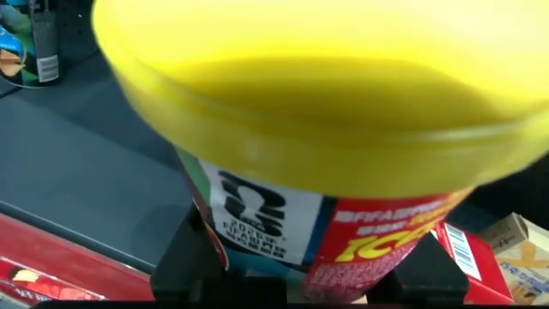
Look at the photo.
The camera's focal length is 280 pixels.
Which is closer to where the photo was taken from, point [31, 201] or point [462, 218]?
point [31, 201]
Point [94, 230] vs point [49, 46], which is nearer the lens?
point [94, 230]
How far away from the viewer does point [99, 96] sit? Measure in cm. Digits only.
42.0
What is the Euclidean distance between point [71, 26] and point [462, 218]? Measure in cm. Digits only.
73.5
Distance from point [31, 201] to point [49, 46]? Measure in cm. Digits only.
19.6
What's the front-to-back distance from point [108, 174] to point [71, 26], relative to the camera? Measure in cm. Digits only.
13.0
